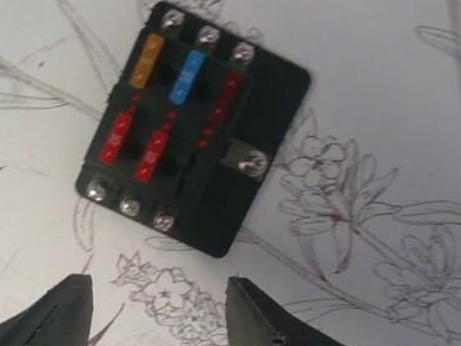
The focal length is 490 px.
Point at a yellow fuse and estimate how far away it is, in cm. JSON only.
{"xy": [155, 41], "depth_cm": 17.0}
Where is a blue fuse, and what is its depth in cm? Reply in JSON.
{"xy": [182, 87], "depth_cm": 17.2}
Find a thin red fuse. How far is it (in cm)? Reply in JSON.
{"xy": [152, 157], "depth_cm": 17.5}
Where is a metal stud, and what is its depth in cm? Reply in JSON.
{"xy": [97, 189], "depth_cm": 20.0}
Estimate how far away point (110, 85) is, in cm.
20.1
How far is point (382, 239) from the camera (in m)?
0.21
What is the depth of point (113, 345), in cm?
21.8
